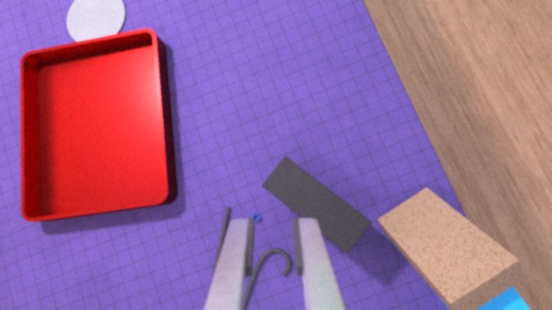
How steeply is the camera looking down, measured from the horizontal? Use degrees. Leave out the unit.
78
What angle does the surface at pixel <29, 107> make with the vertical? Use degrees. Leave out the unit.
0
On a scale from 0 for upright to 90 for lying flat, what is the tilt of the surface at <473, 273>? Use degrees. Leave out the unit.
38
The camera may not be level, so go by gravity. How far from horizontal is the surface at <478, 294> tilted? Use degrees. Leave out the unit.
38
